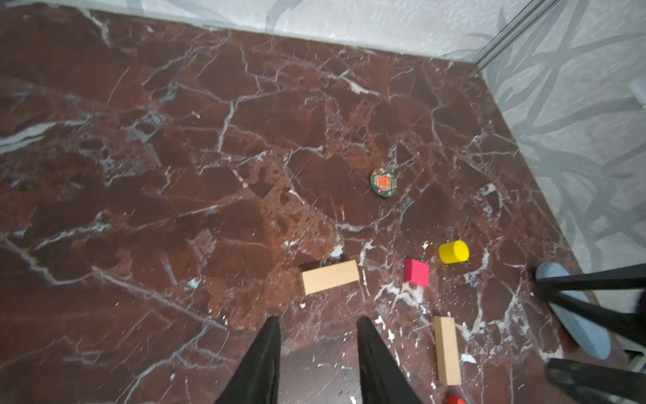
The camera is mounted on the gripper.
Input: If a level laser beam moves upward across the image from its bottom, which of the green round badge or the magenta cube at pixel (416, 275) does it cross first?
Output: The magenta cube
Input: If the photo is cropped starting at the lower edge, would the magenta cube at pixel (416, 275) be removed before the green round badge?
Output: Yes
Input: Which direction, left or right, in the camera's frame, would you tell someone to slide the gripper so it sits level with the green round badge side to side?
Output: Right
